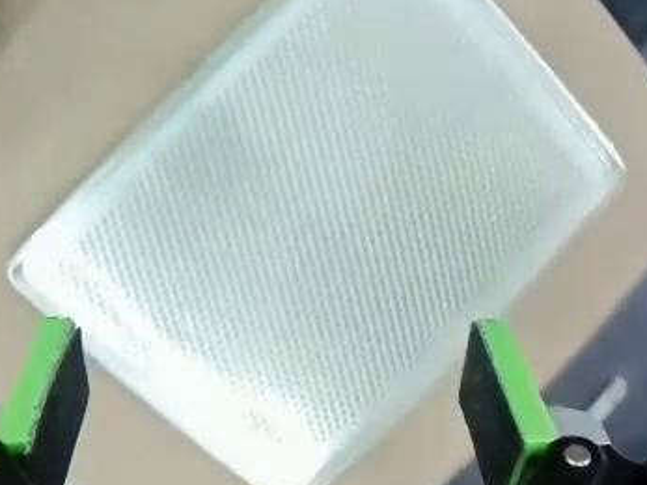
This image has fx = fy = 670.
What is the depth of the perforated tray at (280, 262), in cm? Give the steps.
Actual size ≈ 40.7 cm
Edges: (145, 398), (514, 28)
Apparent size = √((514 − 145)² + (398 − 28)²) = 523 px
Distance from the camera = focal length × actual size / apparent size = 670 × 40.7 / 523 = 52.1 cm
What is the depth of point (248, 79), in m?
0.484
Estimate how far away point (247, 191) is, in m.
0.492
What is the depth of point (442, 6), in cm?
49.7
